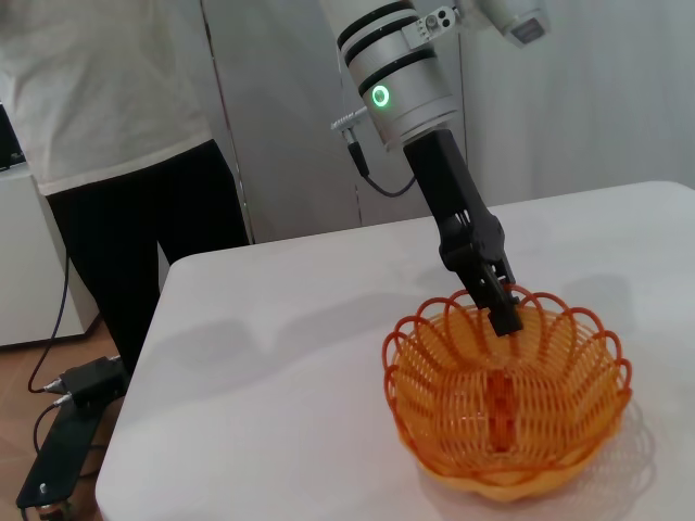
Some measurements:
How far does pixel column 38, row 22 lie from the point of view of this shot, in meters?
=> ~0.959 meters
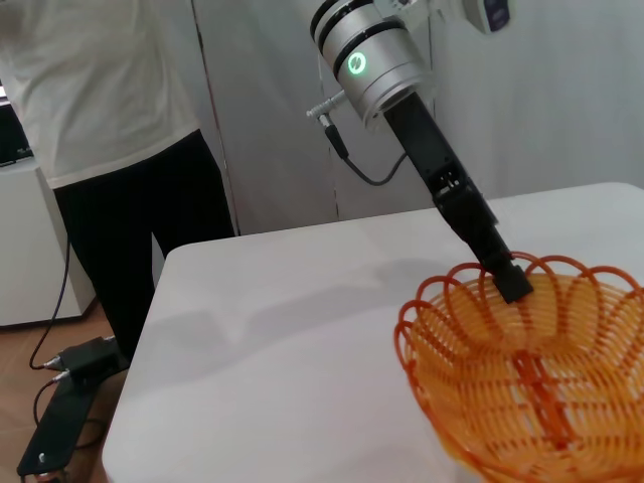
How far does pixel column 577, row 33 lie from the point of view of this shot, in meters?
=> ~1.109 meters
